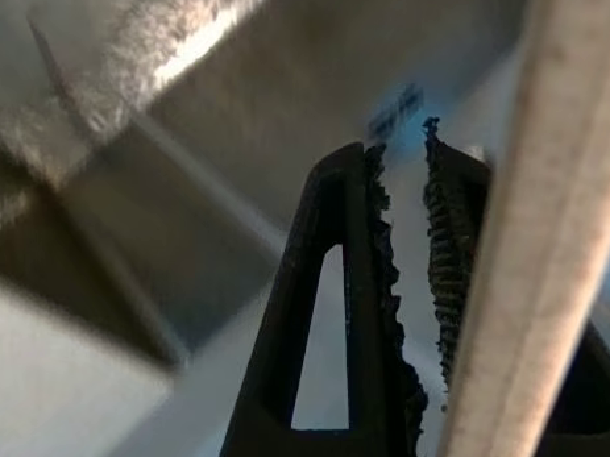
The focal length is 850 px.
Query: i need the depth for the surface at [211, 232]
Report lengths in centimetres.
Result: approximately 65.4 centimetres
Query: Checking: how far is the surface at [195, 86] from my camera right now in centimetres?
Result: approximately 70.0 centimetres
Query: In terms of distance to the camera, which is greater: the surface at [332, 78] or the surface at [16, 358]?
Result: the surface at [332, 78]
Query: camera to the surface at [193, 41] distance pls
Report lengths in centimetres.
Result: approximately 69.5 centimetres
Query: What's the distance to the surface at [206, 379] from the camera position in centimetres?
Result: approximately 62.1 centimetres
